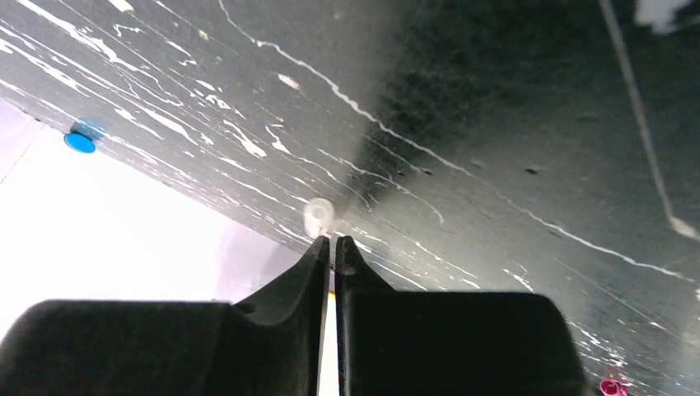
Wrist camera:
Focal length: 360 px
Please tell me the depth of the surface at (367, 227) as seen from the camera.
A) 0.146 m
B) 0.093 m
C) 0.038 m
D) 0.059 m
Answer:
A
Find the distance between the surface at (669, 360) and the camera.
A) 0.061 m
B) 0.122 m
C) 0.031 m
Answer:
B
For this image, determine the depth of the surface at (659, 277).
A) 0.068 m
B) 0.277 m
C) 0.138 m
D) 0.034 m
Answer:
A
